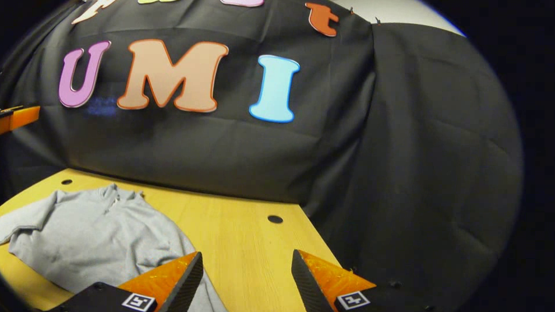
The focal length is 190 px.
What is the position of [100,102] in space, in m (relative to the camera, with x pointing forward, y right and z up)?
(0.450, -0.658, 0.272)

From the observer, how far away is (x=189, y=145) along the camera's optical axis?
629mm

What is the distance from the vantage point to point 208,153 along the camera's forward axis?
656 millimetres

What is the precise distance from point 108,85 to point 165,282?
31.09 inches

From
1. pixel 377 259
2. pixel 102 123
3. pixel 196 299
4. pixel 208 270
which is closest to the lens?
pixel 196 299

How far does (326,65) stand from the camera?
0.756 meters

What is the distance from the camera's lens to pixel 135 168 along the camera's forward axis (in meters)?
0.582

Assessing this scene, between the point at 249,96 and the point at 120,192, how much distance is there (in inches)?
24.98

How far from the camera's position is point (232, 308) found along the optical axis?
0.744 feet

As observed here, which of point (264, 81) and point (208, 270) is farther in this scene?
point (264, 81)

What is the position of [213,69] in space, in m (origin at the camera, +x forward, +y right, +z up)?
(0.596, -0.218, 0.369)

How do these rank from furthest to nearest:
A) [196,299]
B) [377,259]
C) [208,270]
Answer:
[377,259]
[208,270]
[196,299]

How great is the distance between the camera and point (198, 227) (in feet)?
1.555

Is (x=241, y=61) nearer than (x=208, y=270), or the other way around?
(x=208, y=270)

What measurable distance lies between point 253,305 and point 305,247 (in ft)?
0.905

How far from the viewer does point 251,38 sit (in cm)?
61.9

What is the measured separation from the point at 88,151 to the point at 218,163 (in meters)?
0.592

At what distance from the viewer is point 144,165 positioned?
0.590 metres

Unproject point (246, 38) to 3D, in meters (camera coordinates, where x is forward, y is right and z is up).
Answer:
(0.610, -0.096, 0.545)

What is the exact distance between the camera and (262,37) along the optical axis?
63.4 cm

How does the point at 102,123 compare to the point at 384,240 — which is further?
the point at 384,240

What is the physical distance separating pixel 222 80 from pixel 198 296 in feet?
2.370

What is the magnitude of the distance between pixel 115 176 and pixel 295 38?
41.35 inches
